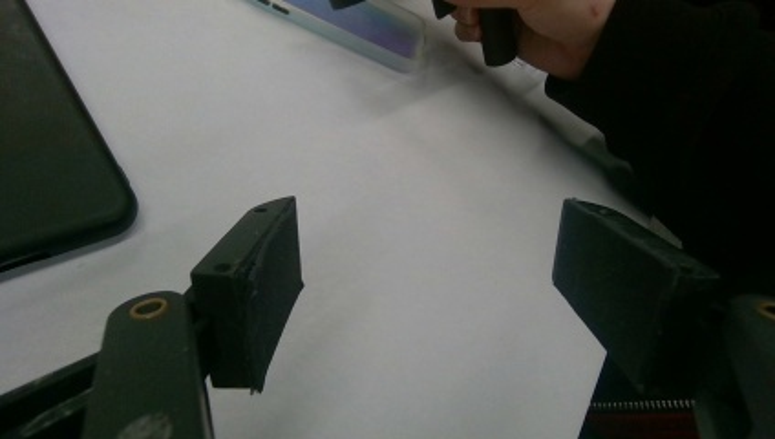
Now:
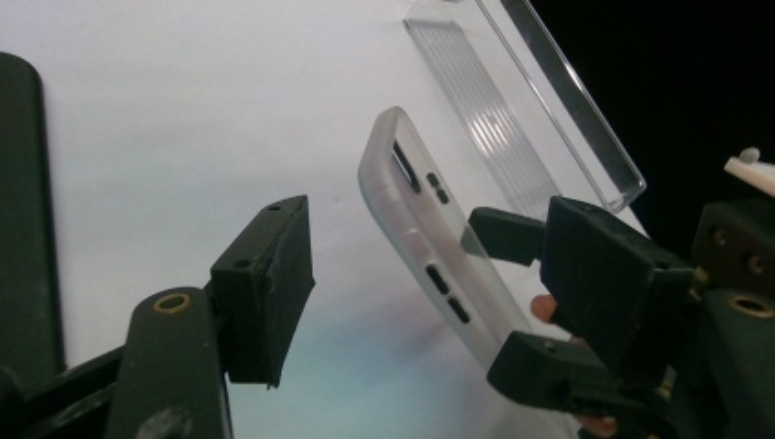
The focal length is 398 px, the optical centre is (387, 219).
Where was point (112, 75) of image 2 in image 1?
out of view
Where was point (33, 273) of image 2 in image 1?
[65, 103]
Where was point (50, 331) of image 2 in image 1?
[98, 144]
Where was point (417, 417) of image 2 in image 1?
[460, 201]
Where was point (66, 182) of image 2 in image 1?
[64, 47]
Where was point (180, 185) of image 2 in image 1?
[170, 45]
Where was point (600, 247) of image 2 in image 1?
on the gripper
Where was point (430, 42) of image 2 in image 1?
out of view
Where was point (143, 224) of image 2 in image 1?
[149, 74]
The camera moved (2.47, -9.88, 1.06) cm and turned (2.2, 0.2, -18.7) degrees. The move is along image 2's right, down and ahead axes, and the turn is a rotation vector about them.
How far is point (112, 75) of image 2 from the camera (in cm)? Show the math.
In image 1: out of view, so can't triangulate
Depth ~ 20.5 cm
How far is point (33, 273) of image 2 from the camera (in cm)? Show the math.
In image 1: (65, 103)
Lens distortion: small
With the camera's turn undone = (65, 103) rotated by (-2.2, -0.2, 18.7) degrees = (119, 23)
Parallax in y = 23 - 273 = -250 px
Pixels from centre = 23 - 219 = -196 px
Depth = (focal length * move down - pixels from centre * move ahead) / parallax = (398 * (-9.88) - (-196) * 1.06) / (-250) = (-3932.24 - (-207.76)) / (-250) = -3724.48 / (-250) = 14.9 cm
